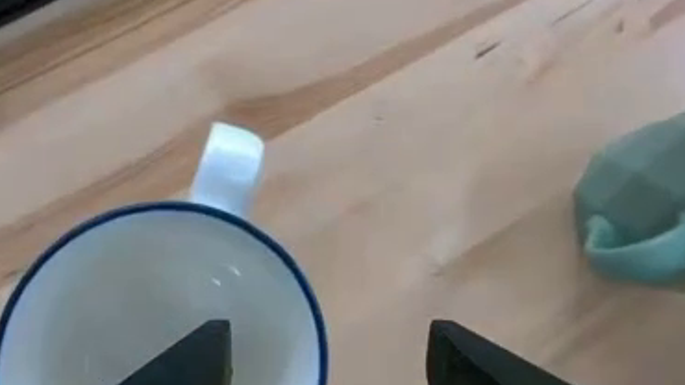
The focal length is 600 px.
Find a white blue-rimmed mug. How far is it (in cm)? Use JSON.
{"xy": [165, 265], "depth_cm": 15.1}
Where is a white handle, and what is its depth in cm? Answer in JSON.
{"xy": [232, 158], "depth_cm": 16.6}
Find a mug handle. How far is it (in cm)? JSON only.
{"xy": [652, 260], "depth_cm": 20.4}
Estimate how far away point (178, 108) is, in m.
0.26
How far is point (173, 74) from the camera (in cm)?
25.8
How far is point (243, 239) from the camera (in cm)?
15.4
